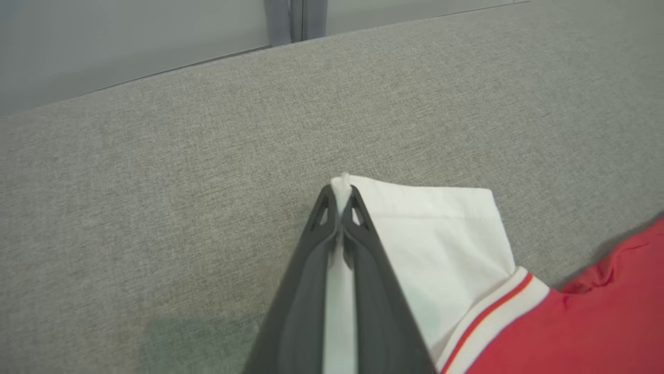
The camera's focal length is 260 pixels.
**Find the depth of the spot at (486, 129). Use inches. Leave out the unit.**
7.0

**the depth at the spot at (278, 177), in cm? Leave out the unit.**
14.8

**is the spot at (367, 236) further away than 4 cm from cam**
Yes.

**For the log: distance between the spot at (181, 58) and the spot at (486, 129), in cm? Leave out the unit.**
50.4

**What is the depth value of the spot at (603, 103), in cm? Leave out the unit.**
21.1

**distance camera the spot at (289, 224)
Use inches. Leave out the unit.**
5.5

